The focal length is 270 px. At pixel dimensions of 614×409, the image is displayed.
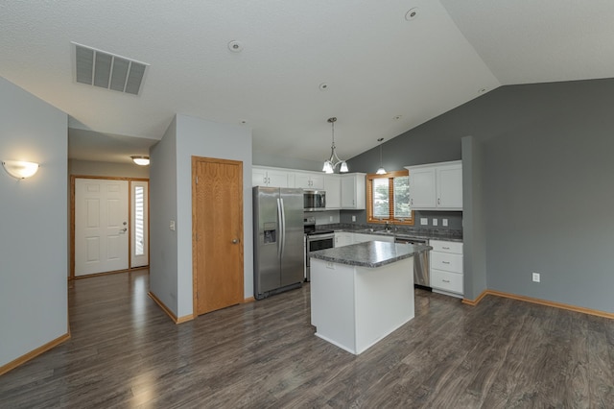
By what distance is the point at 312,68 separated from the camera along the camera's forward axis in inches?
120

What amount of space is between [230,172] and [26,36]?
90.7 inches

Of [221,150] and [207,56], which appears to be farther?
[221,150]

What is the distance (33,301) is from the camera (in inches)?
106

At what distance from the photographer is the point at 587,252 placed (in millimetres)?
3652

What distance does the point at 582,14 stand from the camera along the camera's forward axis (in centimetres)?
241

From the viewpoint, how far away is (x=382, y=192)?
19.5ft

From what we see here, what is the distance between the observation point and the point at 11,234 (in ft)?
8.30

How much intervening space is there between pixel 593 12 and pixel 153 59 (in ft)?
13.1

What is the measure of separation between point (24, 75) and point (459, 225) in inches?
233

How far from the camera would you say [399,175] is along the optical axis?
556 centimetres

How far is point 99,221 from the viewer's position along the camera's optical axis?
231 inches

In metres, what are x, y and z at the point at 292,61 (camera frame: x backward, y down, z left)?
(-2.89, -1.54, 0.16)

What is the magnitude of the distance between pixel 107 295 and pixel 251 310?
2703 millimetres

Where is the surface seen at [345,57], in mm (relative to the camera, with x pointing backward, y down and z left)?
(-2967, -1631, -430)

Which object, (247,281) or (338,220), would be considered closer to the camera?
(247,281)

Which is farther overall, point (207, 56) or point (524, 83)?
point (524, 83)

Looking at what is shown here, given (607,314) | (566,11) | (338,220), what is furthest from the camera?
(338,220)

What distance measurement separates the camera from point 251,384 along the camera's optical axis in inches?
88.2

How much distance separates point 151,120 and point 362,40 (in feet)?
9.18

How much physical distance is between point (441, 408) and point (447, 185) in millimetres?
3387

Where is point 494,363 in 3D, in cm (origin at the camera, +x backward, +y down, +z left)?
(-250, 148, -175)

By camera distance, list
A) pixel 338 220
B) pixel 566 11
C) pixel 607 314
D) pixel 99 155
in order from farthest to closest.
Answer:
pixel 338 220 → pixel 99 155 → pixel 607 314 → pixel 566 11
